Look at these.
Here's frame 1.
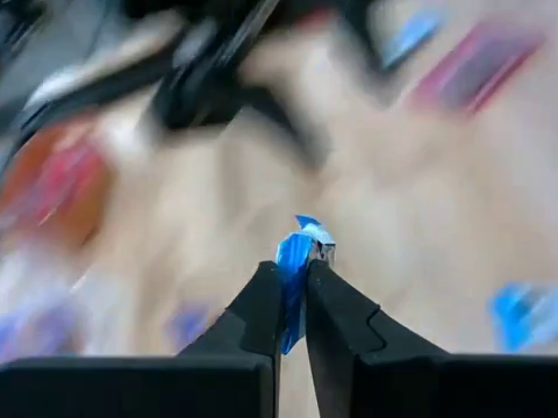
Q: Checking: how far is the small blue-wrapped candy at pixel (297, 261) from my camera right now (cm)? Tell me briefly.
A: Estimated at 10.1 cm.
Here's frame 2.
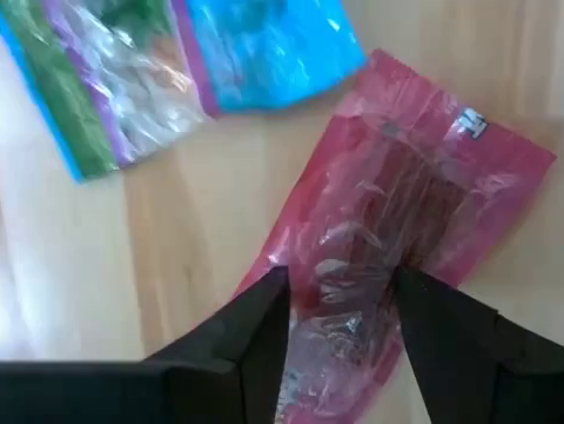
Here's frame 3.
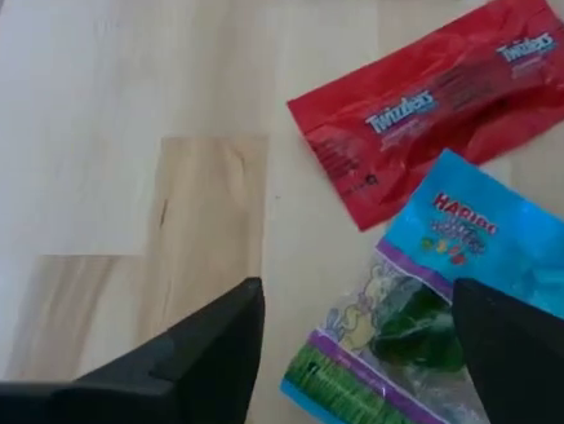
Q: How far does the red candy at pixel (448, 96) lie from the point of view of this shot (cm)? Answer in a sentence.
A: The depth is 14.8 cm.
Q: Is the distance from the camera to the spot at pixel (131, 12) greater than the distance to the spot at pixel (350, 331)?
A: Yep
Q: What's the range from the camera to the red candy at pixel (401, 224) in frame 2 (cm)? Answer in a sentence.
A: It's about 10.2 cm away.
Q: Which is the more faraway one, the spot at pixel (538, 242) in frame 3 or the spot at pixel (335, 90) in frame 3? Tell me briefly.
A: The spot at pixel (335, 90) in frame 3.
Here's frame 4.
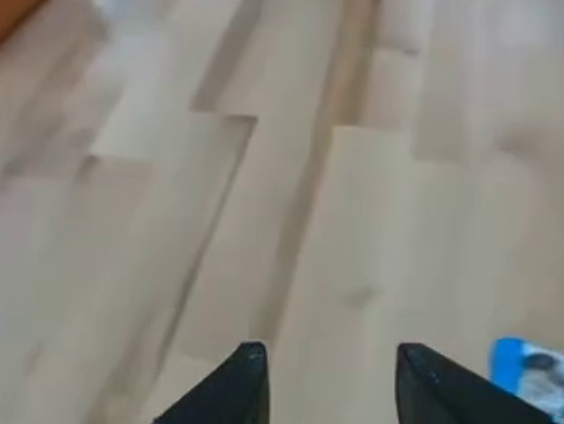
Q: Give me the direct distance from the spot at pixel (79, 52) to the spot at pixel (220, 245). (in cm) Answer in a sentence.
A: That's roughly 19.9 cm.
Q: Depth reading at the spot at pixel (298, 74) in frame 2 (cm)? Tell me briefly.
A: Close to 9.6 cm.
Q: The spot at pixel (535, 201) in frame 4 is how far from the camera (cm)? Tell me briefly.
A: 30.2 cm or so.
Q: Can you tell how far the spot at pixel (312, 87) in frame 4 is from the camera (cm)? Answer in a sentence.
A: It's about 37.4 cm away.
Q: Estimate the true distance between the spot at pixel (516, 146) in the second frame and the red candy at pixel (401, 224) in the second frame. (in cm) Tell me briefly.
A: Approximately 3.6 cm.
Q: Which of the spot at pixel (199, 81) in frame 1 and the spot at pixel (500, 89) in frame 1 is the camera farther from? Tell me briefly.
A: The spot at pixel (500, 89) in frame 1, I'd say.
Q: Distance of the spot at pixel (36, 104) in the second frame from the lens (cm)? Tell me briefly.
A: Somewhere near 12.2 cm.
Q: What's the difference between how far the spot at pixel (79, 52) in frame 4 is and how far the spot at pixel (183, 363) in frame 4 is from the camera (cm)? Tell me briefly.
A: Looks like 16.2 cm.
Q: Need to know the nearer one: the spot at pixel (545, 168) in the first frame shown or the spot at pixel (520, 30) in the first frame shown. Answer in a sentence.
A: I'd say the spot at pixel (545, 168) in the first frame shown.
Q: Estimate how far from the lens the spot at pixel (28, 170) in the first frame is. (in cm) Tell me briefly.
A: Maybe 43.3 cm.
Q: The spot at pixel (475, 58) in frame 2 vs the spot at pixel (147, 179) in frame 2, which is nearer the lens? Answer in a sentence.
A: The spot at pixel (475, 58) in frame 2 is nearer the lens.
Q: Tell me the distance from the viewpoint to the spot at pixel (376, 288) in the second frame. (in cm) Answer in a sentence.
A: I'd say 10.7 cm.
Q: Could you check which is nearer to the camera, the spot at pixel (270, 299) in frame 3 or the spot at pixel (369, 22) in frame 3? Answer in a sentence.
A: The nearer one is the spot at pixel (270, 299) in frame 3.
